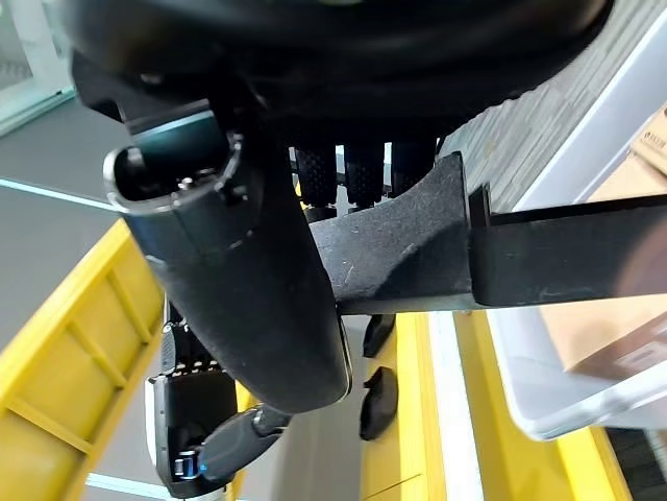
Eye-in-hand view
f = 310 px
<question>How far apart, point to point, are pixel [550, 269] and pixel [340, 225] in inches?</question>
<answer>2.6</answer>
<question>How far does the camera sit from pixel [252, 385] in inches?</question>
<answer>2.9</answer>
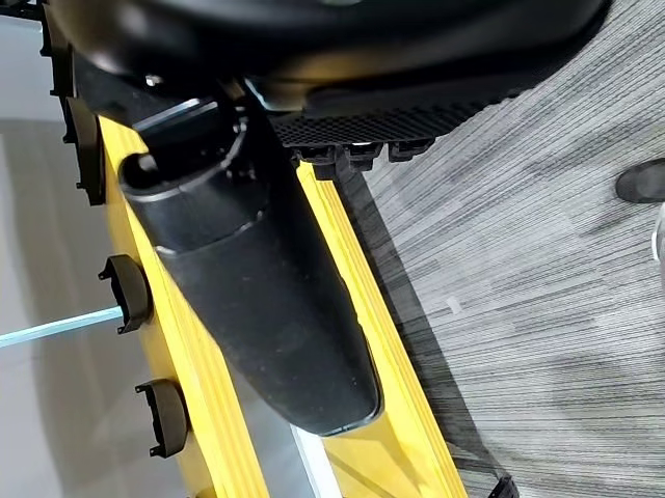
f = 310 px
<question>How far apart, point to point, are pixel [650, 54] and pixel [540, 280] in inches?</question>
<answer>15.2</answer>
<question>How far does the camera sit from pixel [345, 404] in inches?</question>
<answer>3.5</answer>
